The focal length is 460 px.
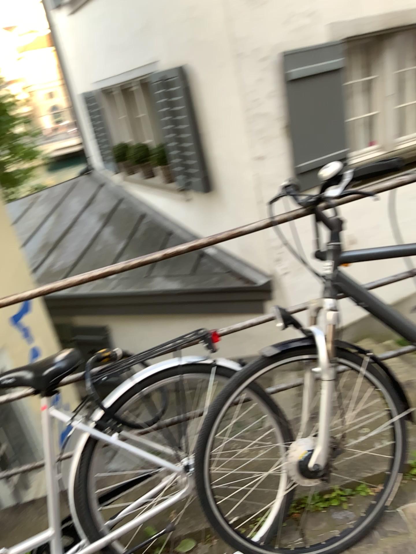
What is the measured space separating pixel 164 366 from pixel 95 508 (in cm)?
47

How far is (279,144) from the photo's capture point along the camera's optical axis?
4117mm

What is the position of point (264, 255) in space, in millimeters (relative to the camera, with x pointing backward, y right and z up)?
(-4535, 543, 196)

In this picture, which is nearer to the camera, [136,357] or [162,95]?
[136,357]

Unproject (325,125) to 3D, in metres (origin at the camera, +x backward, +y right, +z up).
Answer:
(-4.23, 1.06, 1.37)

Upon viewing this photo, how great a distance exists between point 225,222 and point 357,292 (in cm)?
363

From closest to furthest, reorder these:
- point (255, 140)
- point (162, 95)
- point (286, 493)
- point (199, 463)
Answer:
point (199, 463) < point (286, 493) < point (255, 140) < point (162, 95)

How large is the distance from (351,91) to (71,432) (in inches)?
163

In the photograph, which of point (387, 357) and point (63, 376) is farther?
point (387, 357)

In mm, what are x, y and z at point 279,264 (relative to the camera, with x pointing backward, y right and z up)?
(-4457, 679, 109)

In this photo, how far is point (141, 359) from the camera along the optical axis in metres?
1.42

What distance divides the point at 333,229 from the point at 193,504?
3.55ft

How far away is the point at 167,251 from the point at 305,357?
1.71 ft

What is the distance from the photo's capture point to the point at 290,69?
13.0 feet

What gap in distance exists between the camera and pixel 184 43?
4.36 metres

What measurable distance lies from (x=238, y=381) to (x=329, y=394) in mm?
269

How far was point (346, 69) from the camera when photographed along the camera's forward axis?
14.1ft

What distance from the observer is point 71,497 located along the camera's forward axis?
1.40m

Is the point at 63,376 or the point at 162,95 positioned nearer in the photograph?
the point at 63,376

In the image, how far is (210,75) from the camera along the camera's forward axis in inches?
164

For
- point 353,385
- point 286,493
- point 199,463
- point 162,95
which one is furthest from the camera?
point 162,95

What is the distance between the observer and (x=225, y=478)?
1648mm

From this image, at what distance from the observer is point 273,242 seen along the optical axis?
4328 millimetres
